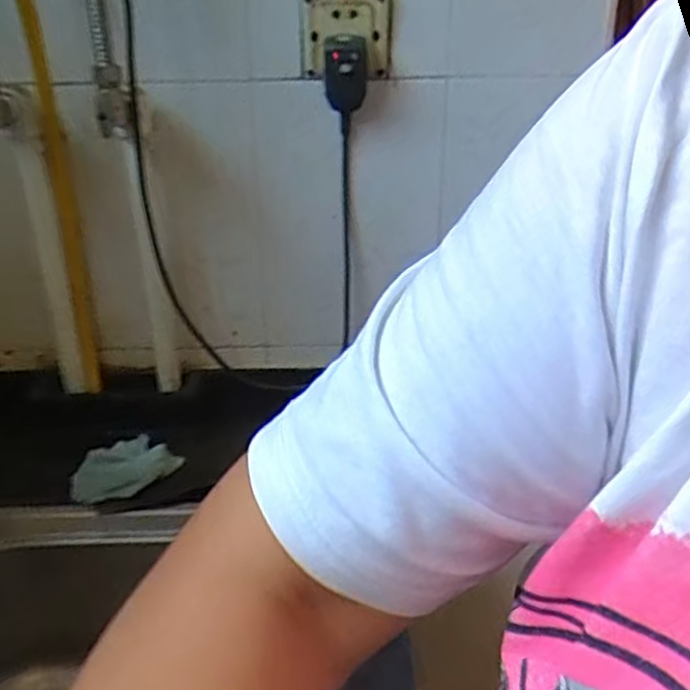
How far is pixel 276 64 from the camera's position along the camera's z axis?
2.481 ft

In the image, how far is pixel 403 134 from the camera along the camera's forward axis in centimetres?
74.7

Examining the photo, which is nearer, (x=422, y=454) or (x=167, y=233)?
(x=422, y=454)

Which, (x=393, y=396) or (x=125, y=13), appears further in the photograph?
(x=125, y=13)

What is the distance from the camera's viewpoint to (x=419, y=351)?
9.54 inches

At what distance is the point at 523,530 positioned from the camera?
0.248 metres

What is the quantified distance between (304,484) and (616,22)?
65.9 cm

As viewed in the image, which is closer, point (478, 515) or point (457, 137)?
point (478, 515)

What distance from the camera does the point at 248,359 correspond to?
0.871m

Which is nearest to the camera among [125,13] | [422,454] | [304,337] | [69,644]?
[422,454]

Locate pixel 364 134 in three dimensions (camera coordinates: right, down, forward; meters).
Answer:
(0.020, -0.214, 0.737)

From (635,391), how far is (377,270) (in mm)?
606

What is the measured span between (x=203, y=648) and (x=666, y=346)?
0.171m

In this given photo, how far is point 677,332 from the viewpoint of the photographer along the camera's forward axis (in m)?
0.196

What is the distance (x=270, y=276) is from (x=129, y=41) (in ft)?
0.975

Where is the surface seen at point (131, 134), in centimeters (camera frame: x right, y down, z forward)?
(-20.2, -19.9, 68.6)

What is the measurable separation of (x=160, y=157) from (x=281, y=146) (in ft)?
0.396

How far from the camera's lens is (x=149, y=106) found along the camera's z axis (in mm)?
713

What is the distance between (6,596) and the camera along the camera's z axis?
682 mm

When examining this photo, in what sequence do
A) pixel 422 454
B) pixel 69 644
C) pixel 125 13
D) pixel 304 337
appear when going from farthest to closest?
1. pixel 304 337
2. pixel 69 644
3. pixel 125 13
4. pixel 422 454

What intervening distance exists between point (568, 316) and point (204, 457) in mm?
618

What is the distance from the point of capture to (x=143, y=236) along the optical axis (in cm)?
76.5

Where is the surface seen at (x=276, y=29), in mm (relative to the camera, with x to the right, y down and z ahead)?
(-69, -317, 730)
